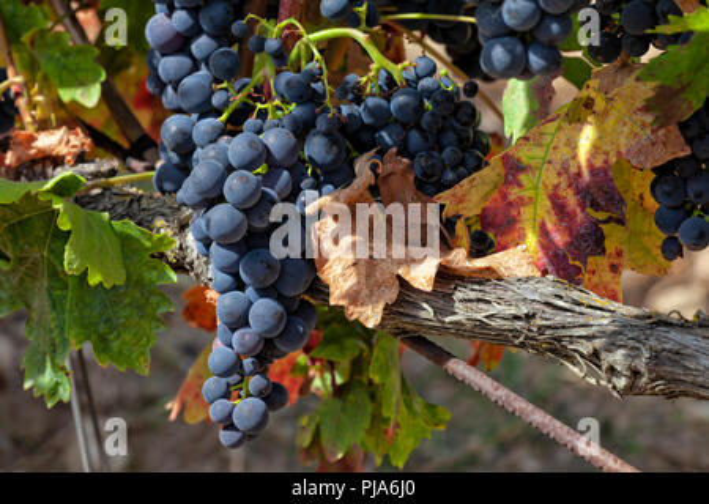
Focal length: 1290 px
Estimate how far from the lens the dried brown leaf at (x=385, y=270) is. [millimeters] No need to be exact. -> about 468 millimetres
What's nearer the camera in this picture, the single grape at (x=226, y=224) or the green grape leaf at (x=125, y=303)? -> the single grape
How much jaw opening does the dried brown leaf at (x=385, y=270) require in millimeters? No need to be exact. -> about 84 millimetres
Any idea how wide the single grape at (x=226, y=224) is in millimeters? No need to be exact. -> about 15 millimetres
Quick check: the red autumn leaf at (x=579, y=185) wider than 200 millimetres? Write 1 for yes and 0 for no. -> 0
